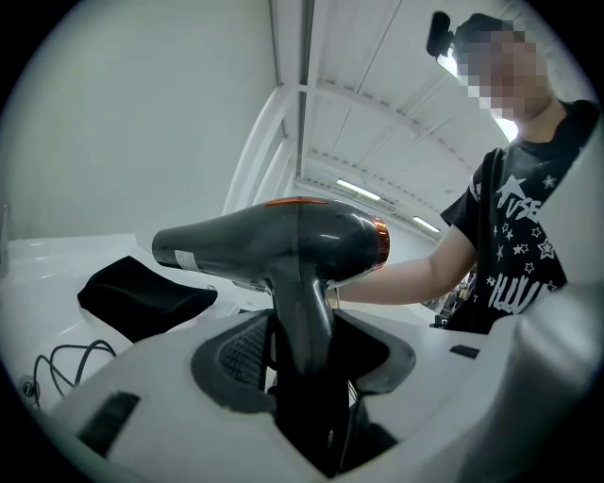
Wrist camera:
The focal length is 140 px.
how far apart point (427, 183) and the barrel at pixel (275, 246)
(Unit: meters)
3.653
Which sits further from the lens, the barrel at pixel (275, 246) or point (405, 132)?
point (405, 132)
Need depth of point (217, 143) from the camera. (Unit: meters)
0.782
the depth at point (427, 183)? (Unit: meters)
2.285
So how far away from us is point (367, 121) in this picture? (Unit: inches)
62.8
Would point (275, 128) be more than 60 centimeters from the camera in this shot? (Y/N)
Y.
